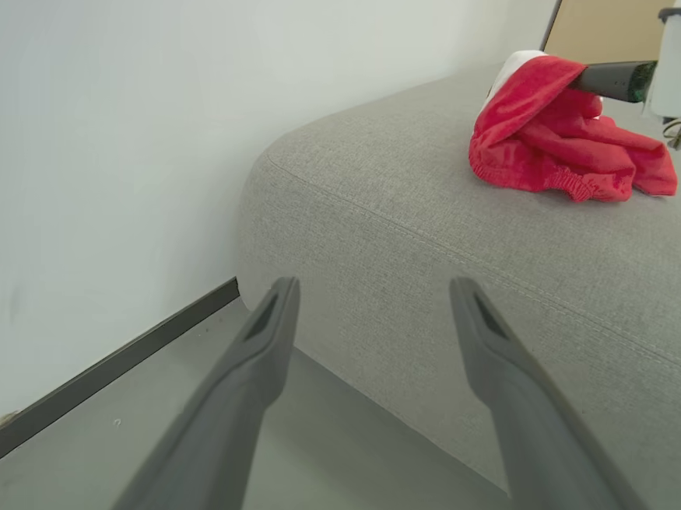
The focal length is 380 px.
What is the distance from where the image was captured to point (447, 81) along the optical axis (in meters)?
0.629

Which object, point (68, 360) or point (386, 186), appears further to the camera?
point (68, 360)

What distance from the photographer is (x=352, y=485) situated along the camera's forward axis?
470mm

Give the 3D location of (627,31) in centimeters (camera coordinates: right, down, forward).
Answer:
(88.0, -69.4, 105.5)

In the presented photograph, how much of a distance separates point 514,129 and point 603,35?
3.909ft

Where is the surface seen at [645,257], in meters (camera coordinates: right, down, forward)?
(0.251, 0.002, 0.282)

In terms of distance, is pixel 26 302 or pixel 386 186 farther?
pixel 26 302

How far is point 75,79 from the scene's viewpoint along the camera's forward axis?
35.9 cm

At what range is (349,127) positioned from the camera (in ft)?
1.445

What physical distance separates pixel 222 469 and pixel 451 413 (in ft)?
1.081

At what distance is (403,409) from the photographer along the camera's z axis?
393mm

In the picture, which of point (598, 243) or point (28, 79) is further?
point (28, 79)

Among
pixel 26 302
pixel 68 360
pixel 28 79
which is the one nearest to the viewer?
pixel 28 79

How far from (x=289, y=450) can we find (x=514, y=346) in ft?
1.639

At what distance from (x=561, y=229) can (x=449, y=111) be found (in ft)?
0.809

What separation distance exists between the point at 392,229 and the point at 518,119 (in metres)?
0.142

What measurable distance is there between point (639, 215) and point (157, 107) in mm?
501

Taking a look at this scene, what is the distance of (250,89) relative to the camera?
51.1 cm

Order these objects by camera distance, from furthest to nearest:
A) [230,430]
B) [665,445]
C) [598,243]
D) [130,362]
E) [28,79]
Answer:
[130,362]
[28,79]
[598,243]
[665,445]
[230,430]

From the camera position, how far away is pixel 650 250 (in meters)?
0.287

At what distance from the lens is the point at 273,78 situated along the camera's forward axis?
1.746ft

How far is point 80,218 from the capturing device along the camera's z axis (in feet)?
1.399

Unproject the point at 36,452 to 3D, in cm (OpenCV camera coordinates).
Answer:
(-36.6, 23.8, 47.6)
